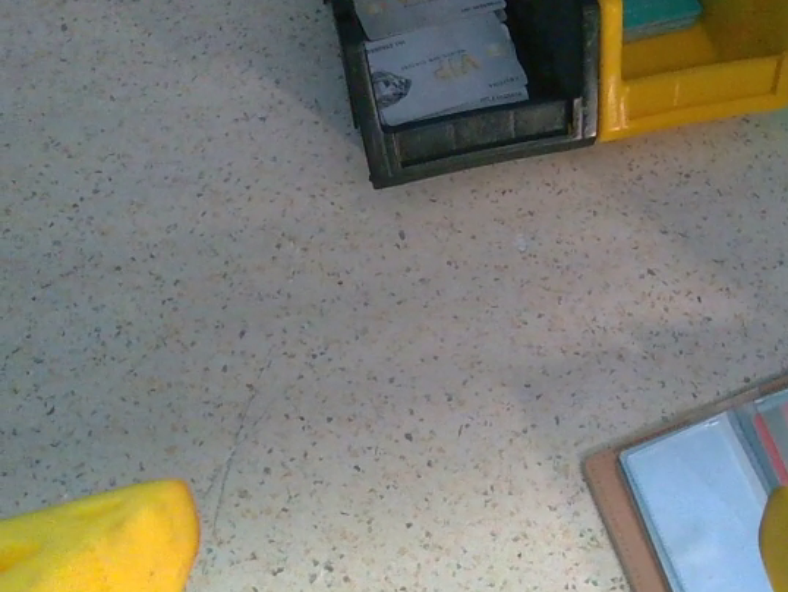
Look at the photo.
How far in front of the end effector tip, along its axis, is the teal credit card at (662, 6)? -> Approx. 33.3 cm
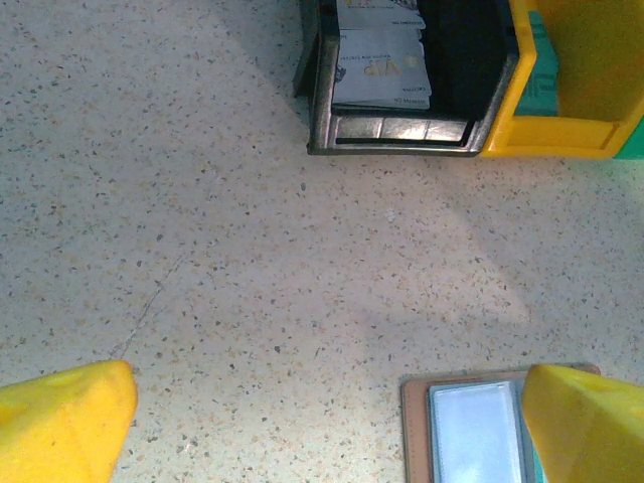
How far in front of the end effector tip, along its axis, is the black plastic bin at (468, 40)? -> Approx. 22.7 cm
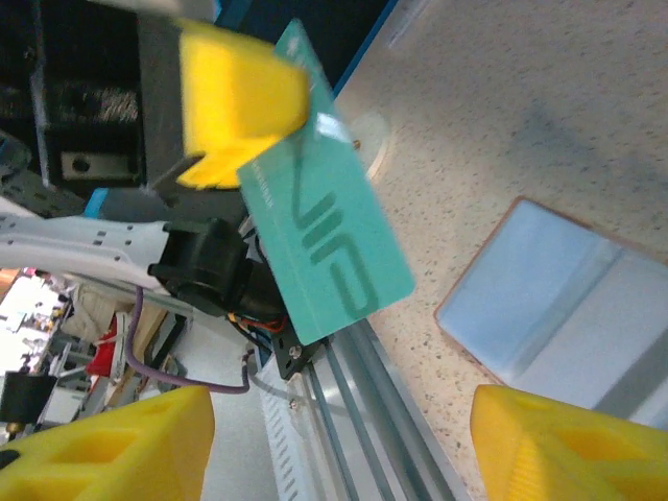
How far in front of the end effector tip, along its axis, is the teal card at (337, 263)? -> Approx. 3.4 cm
